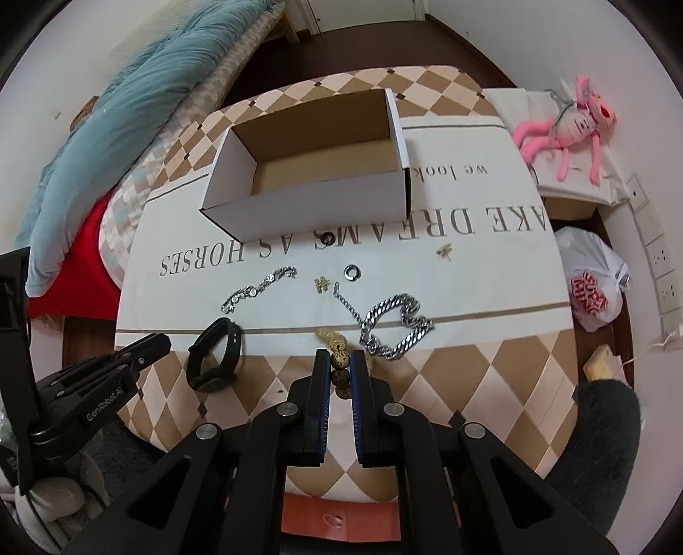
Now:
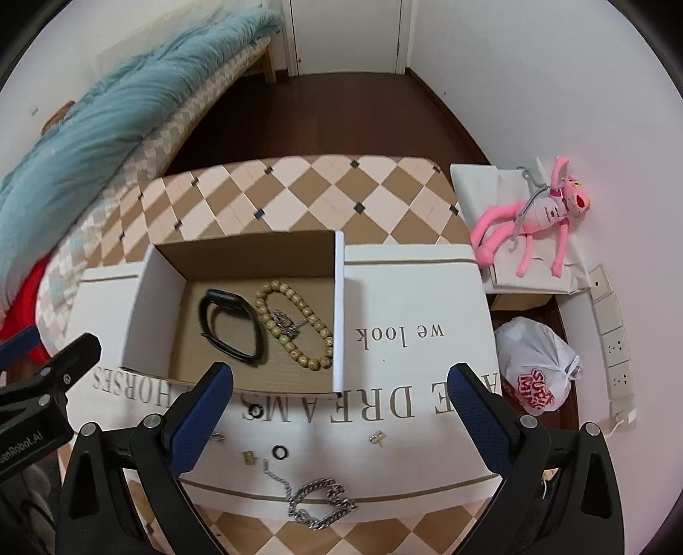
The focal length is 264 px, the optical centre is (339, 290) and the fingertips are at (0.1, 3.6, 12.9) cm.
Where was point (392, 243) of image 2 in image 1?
[432, 115]
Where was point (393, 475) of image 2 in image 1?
[465, 290]
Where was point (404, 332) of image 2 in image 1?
[453, 170]
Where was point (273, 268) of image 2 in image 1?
[333, 136]
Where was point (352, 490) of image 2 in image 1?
[426, 309]
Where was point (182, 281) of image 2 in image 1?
[254, 163]
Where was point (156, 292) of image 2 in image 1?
[232, 165]
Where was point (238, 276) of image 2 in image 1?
[302, 150]
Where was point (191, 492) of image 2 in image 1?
[253, 342]
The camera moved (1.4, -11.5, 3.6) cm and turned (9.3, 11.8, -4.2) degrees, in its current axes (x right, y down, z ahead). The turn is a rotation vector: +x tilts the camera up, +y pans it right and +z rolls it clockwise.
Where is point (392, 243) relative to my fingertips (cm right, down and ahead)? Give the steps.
Same point in image 1: (432, 115)
Lens distortion: too large to triangulate
Estimated depth ≈ 27.6 cm
Right of the camera ≈ 5.7 cm
Down from the camera ≈ -5.0 cm
From the fingertips = (right, down, depth) - fingertips = (5.7, -5.0, 27.6) - (0.1, 3.6, 12.9) = (5.6, -8.6, 14.7) cm
Between the fingers? no
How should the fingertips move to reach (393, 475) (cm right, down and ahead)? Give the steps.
Same point in image 1: (465, 290)
Lens distortion: too large to triangulate
Estimated depth ≈ 17.8 cm
Right of the camera ≈ 4.6 cm
Down from the camera ≈ 15.6 cm
From the fingertips = (right, down, depth) - fingertips = (4.6, 15.6, 17.8) - (0.1, 3.6, 12.9) = (4.5, 12.0, 4.9) cm
Between the fingers? no
